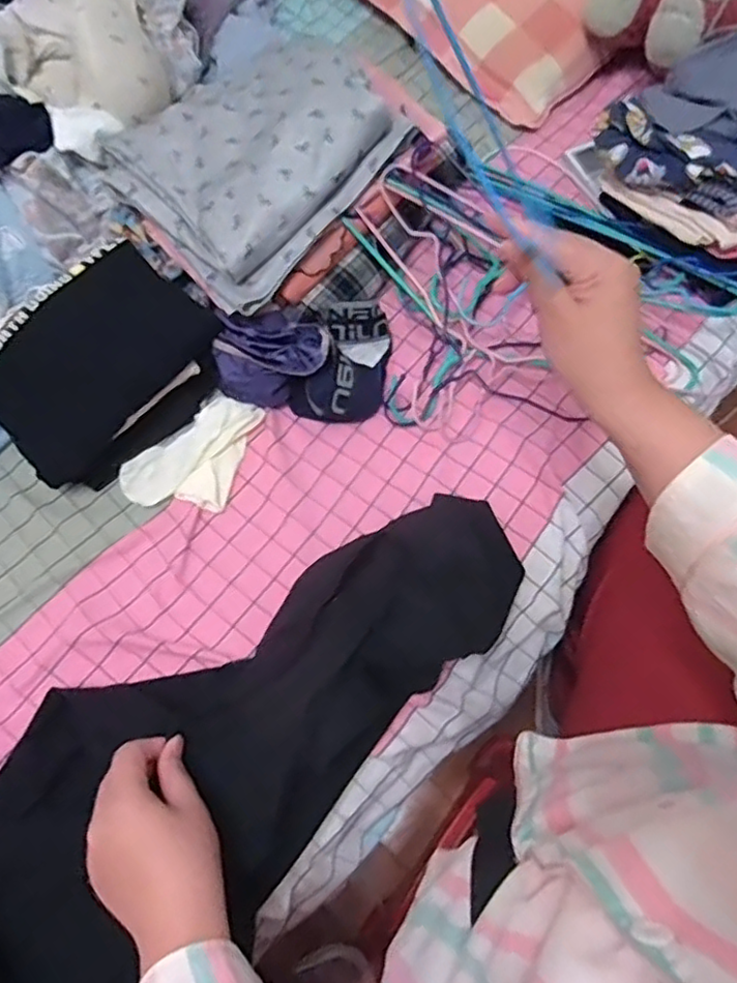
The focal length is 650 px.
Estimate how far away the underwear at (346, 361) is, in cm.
71.5
